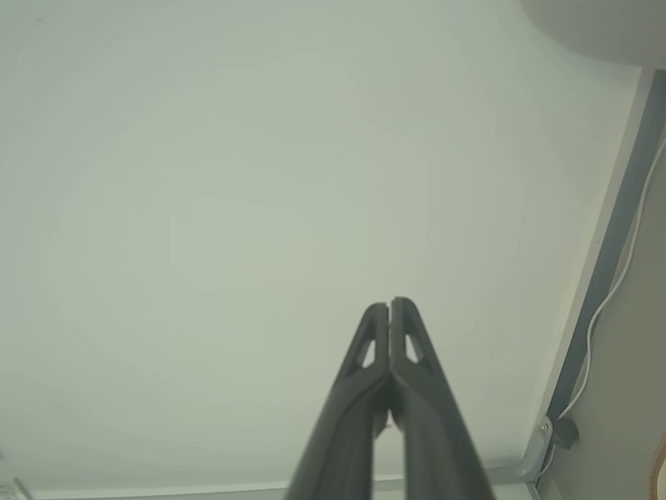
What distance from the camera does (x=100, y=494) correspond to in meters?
0.956

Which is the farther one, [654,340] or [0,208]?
[0,208]

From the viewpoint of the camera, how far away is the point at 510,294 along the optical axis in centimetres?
74.2

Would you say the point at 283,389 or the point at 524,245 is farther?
the point at 283,389

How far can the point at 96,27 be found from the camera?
580 millimetres

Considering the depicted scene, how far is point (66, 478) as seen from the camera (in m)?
0.937

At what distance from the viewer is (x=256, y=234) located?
2.282 ft

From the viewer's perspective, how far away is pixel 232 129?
630 mm

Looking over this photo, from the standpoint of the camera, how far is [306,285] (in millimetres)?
732

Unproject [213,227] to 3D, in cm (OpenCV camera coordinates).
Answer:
(-19.2, -3.6, 69.2)

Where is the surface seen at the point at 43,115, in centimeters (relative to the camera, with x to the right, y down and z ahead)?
(-40.3, -18.6, 62.7)

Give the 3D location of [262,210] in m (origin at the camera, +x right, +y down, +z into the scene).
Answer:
(-0.111, -0.062, 0.679)

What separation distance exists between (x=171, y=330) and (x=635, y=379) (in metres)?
0.837

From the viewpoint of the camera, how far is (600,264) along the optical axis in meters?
0.705

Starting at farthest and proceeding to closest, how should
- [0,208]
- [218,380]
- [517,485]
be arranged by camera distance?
[517,485] > [218,380] > [0,208]

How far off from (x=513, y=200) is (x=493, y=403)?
0.469 meters

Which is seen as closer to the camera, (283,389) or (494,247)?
(494,247)

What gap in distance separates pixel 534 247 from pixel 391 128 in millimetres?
338

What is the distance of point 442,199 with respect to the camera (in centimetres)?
66.8

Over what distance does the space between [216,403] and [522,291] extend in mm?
652

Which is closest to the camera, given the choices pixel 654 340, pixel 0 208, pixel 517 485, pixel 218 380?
pixel 654 340

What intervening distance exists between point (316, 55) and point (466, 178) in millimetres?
290

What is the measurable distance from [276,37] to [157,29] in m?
0.153
